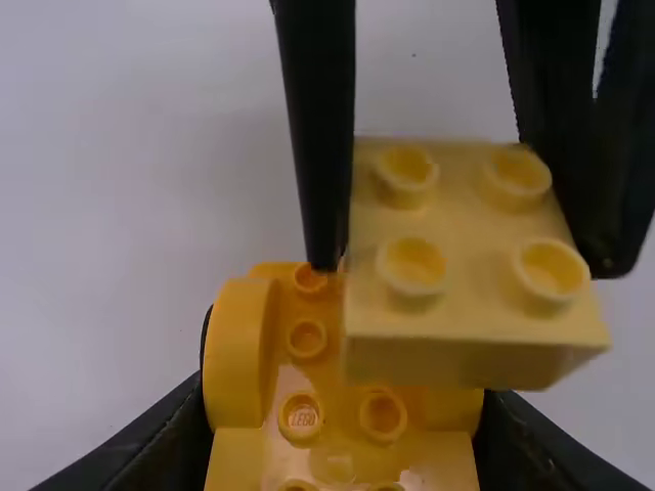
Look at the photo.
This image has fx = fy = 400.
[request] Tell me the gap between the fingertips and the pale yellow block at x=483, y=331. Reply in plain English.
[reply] Straight-line range from the fingertips to the pale yellow block at x=483, y=331: 5.5cm.
